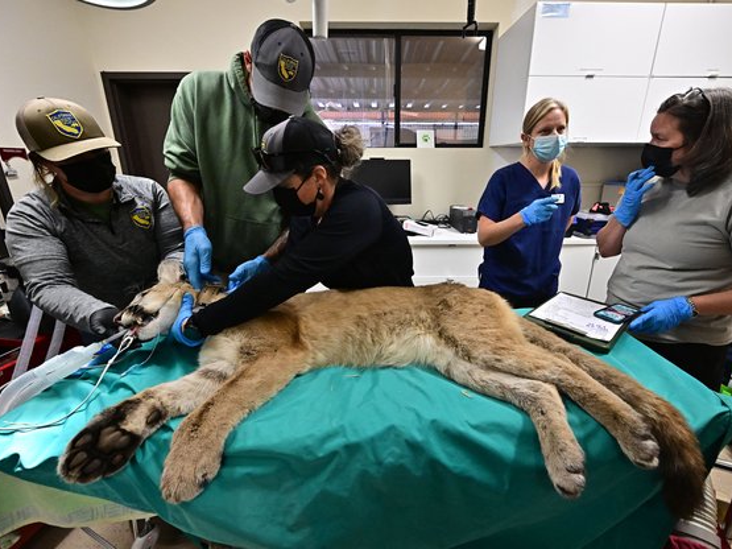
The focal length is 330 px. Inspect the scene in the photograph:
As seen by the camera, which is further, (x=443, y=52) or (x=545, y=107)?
(x=443, y=52)

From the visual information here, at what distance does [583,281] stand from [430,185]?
2204 mm

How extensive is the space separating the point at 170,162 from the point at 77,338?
4.07ft

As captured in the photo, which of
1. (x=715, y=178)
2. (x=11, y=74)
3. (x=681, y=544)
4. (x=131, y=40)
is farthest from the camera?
(x=131, y=40)

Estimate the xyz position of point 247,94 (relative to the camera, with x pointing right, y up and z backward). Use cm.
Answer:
(-56, 86, -161)

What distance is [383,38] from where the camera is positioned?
4087mm

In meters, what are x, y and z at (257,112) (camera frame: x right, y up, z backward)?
(-0.50, 0.76, -1.57)

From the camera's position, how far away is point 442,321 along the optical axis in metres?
1.48

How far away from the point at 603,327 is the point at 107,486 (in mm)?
1818

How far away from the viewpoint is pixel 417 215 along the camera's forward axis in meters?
4.57

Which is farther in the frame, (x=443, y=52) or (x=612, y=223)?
(x=443, y=52)

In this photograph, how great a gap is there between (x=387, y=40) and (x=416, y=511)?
4795mm

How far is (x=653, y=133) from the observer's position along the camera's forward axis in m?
1.45

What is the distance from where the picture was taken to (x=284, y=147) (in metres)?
1.22

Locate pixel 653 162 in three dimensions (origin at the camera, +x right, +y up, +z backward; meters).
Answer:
(1.34, 0.52, -1.45)

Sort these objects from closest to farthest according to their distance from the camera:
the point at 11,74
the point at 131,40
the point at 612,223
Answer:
1. the point at 612,223
2. the point at 11,74
3. the point at 131,40

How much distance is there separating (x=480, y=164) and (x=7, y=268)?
4683mm

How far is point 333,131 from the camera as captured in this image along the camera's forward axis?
1426 millimetres

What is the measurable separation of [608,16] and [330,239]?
3.71 metres

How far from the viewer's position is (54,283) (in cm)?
137

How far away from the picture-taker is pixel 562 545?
1.00 m

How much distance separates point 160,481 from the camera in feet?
3.04

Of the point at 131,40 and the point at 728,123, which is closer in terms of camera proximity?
the point at 728,123
